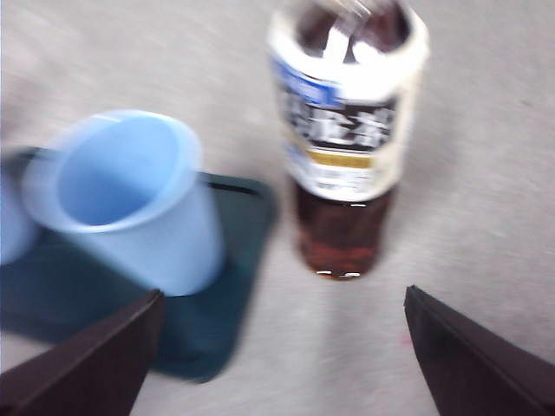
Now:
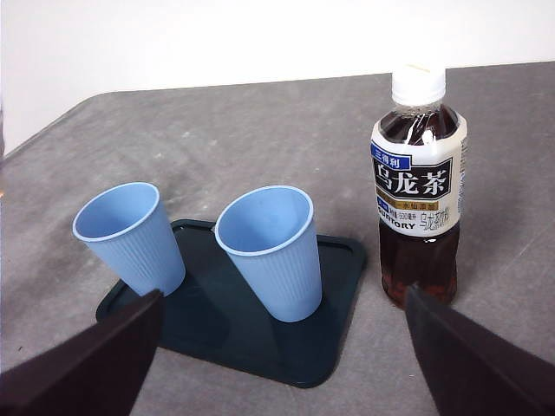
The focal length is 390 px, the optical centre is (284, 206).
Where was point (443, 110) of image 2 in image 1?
[394, 7]
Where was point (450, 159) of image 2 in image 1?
[400, 95]
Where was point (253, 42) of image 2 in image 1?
out of view
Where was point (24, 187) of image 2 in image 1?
out of view
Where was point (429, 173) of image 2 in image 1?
[366, 114]
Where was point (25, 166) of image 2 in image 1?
out of view
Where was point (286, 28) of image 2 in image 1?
out of view
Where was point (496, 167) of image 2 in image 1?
[431, 90]
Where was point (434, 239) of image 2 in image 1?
[365, 204]
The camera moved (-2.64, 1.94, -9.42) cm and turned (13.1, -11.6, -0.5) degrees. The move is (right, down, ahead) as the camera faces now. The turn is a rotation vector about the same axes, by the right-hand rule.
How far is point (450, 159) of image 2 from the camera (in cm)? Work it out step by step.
Same point in image 1: (400, 95)
Lens distortion: small
Without the rotation = (400, 95) rotated by (-13.1, 11.6, 0.5) degrees = (487, 183)
Parallax in x = 487 - 450 = 37 px
Pixels from centre = 487 - 284 = 203 px
Depth = (focal length * move right - pixels from centre * move ahead) / parallax = (390 * (-2.64) - 203 * (-9.42)) / 37 = (-1029.6 - (-1912.26)) / 37 = 882.66 / 37 = 23.9 cm
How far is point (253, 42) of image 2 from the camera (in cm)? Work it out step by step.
Same point in image 1: out of view, so can't triangulate
Depth ~ 73.7 cm
